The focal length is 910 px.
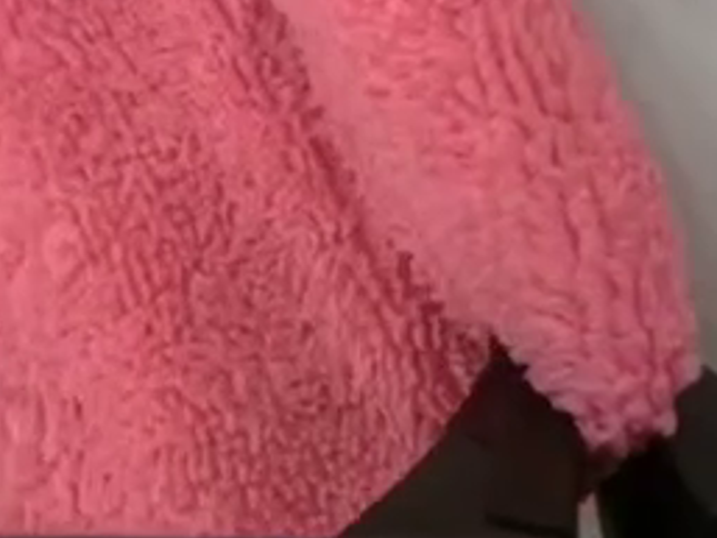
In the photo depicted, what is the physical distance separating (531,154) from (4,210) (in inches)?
3.07

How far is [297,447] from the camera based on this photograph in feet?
0.39

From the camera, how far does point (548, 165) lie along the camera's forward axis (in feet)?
0.30

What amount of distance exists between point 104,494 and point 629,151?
0.08 m

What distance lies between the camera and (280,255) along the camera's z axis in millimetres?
119

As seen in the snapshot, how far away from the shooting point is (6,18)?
13.4 cm

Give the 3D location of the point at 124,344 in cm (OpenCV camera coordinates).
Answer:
(-3.0, 1.0, 12.6)

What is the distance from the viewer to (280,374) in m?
0.12

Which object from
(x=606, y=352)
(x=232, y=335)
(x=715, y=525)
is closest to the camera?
(x=715, y=525)

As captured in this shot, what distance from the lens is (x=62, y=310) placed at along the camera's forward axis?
130mm

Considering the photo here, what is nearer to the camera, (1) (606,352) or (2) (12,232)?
(1) (606,352)

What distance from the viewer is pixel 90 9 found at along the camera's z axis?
131mm

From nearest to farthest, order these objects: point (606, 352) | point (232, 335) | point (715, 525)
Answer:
point (715, 525) → point (606, 352) → point (232, 335)

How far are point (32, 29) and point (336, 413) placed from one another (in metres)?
0.07

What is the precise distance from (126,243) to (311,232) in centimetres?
2.6

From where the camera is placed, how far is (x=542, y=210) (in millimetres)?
91

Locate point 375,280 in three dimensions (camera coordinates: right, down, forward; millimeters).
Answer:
(2, 1, 113)

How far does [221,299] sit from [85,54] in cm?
4.0

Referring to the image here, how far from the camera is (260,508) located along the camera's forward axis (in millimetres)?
120

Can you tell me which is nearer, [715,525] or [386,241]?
[715,525]

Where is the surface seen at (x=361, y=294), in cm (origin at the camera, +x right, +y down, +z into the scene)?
(0.1, 0.3, 11.4)

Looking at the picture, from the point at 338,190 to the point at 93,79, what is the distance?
40 millimetres
